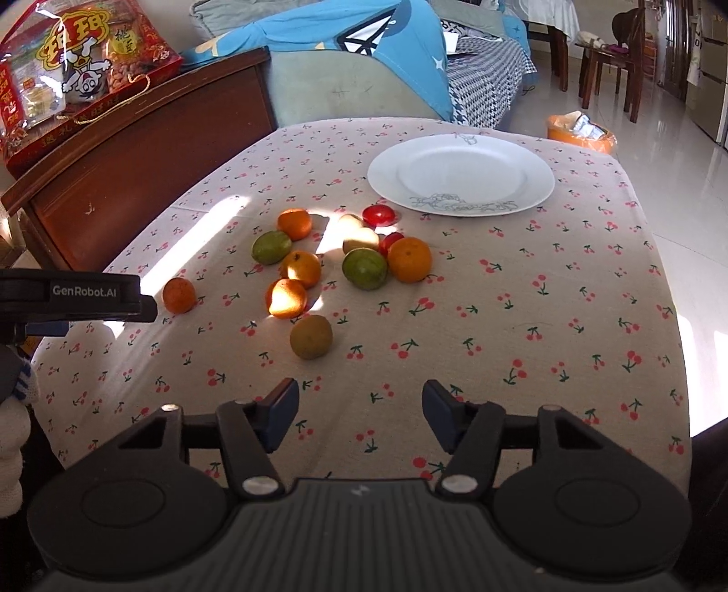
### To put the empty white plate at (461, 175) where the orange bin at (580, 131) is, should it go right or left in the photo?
right

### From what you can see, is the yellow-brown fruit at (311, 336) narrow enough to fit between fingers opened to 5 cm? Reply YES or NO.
YES

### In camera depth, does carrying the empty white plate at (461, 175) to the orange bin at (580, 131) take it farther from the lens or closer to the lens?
farther

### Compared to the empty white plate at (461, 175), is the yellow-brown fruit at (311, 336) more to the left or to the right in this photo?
left

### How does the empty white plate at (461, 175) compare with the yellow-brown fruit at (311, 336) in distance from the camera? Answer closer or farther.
farther

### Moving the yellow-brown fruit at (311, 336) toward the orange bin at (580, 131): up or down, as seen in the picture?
up

